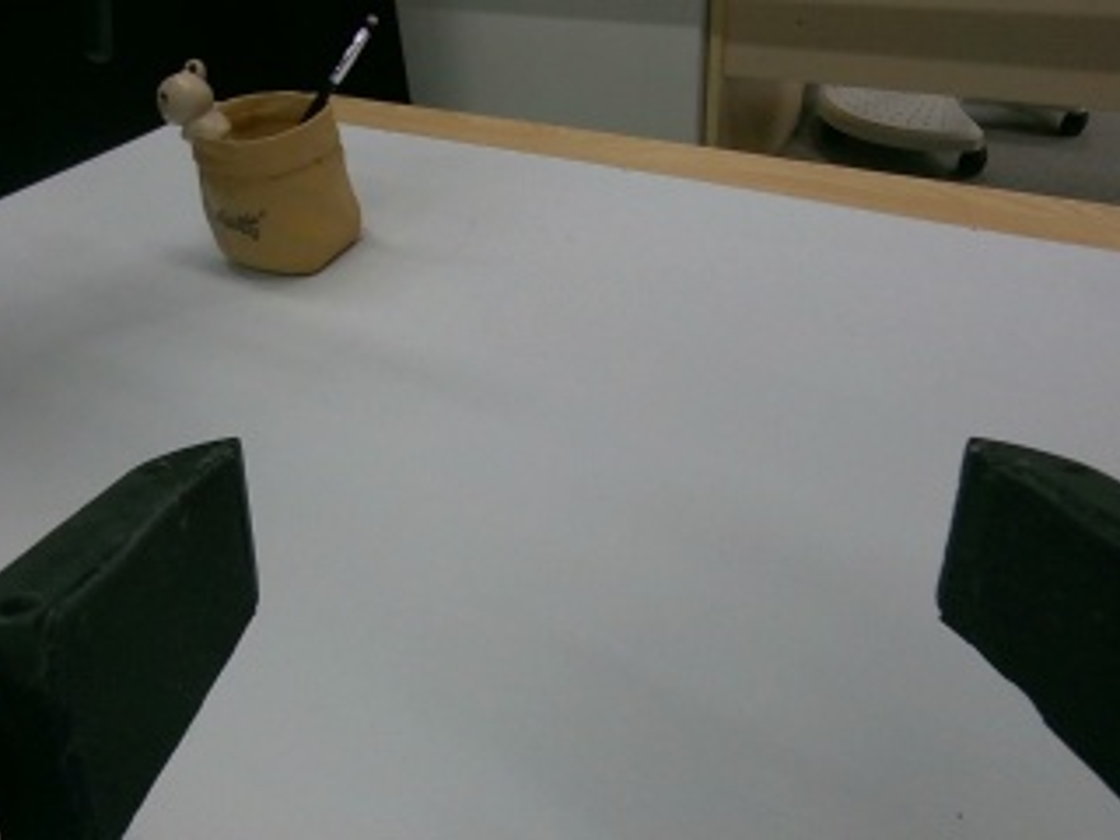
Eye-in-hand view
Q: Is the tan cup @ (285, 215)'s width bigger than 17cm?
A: no
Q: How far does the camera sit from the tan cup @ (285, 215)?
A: roughly 39.3cm
